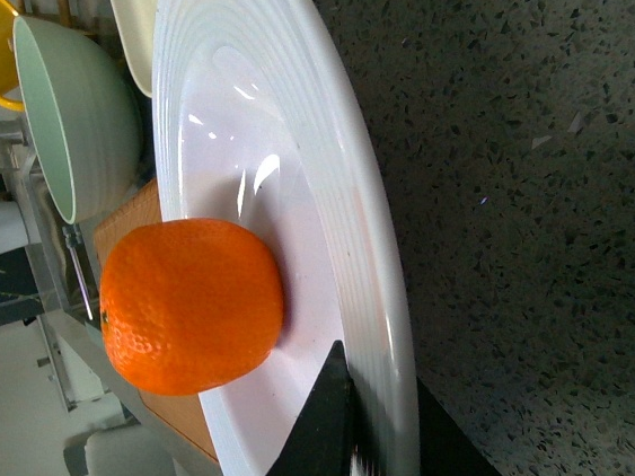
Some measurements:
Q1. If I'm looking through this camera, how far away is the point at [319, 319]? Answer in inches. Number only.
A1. 6.1

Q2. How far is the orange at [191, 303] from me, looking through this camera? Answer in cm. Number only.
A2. 14.6

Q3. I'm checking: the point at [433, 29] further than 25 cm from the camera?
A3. No

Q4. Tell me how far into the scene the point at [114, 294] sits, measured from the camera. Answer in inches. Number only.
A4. 5.7

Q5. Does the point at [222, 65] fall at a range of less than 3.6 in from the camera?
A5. No

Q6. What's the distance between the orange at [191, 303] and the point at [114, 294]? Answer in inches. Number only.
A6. 1.0

